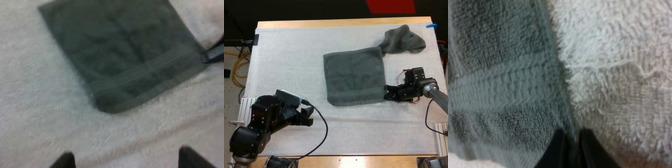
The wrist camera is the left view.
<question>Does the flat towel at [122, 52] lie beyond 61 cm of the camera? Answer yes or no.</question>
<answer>No.</answer>
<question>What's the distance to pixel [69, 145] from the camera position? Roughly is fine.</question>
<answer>26 cm.</answer>
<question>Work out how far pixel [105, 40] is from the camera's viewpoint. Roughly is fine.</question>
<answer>34 cm.</answer>
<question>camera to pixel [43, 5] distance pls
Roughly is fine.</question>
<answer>34 cm.</answer>
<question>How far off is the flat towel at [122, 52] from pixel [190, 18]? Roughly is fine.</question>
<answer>16 cm.</answer>
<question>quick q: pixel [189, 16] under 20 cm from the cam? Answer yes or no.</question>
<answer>No.</answer>
